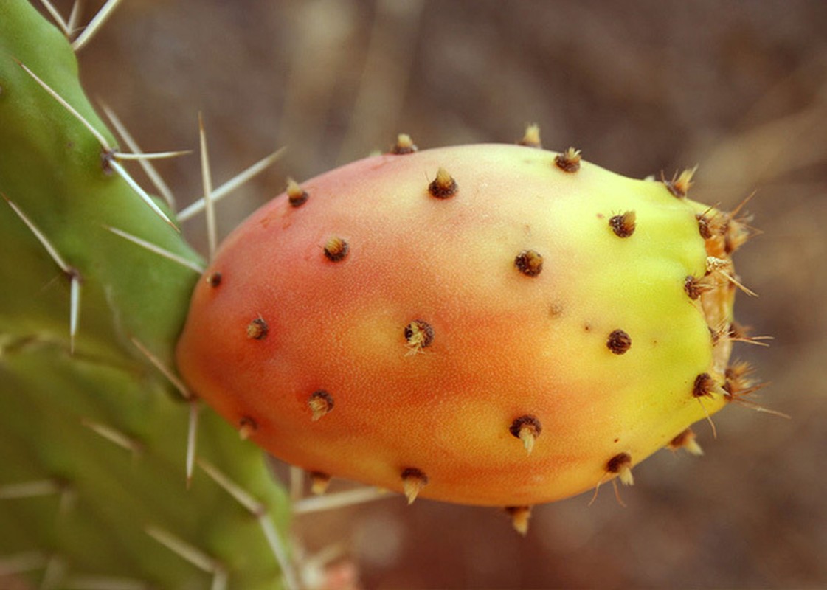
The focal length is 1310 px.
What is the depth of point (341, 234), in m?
0.180
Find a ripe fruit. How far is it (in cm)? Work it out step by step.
Pixel: (471, 323)
Edges: (182, 335), (728, 315)
Span in pixels = sqrt((728 - 182)**2 + (335 - 315)**2) = 546 px
Physical span ~ 7.4 cm
Depth = focal length * physical span / span in pixels = 1310 * 7.4 / 546 = 17.8 cm
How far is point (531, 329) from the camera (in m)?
0.170
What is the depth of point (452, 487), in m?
0.184
